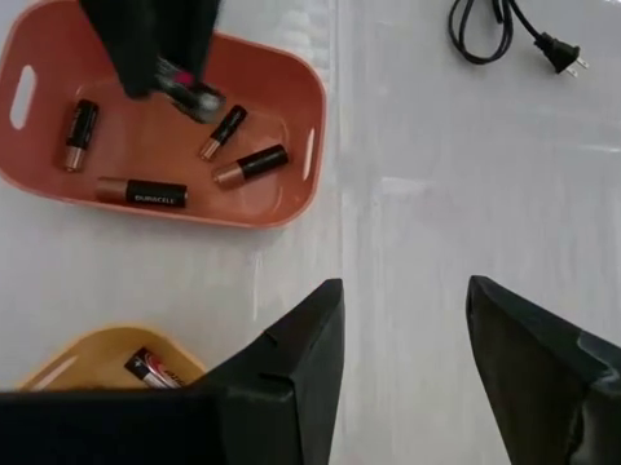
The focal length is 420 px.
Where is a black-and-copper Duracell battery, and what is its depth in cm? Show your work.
Location: (232, 175)
Edges: (215, 182), (286, 153)
Apparent size = √((286 - 215)² + (182 - 153)²) = 77 px
True size ≈ 4.8 cm
Depth = focal length · true size / apparent size = 420 · 4.8 / 77 = 26.2 cm
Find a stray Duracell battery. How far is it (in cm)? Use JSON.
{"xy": [142, 366], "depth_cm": 21.8}
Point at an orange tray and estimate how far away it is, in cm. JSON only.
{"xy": [148, 140], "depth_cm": 25.9}
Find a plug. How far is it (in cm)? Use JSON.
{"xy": [562, 53], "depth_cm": 36.8}
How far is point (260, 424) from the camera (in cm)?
4.6
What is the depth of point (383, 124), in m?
0.32
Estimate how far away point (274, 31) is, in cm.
30.3
